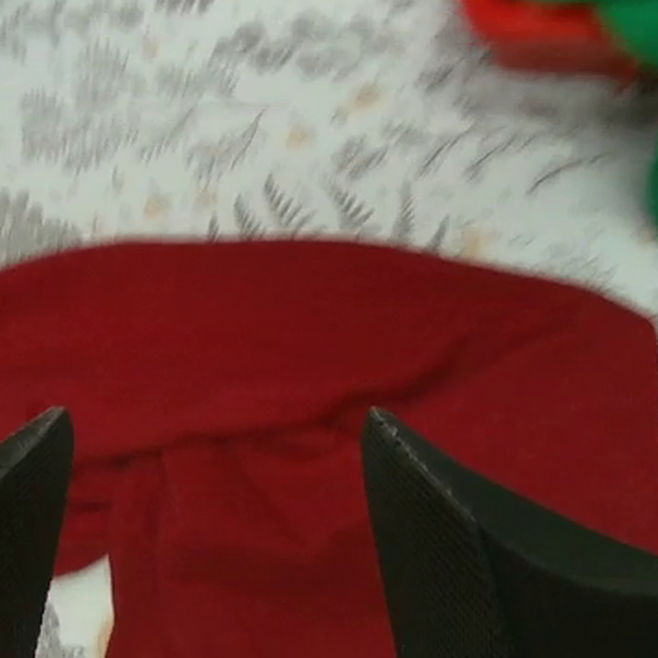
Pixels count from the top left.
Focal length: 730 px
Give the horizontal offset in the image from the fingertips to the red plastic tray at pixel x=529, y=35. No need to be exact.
0.12 meters to the right.
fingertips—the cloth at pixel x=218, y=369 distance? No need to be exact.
Approximately 0.21 meters.
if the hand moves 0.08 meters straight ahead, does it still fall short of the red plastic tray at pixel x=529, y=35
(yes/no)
Yes.
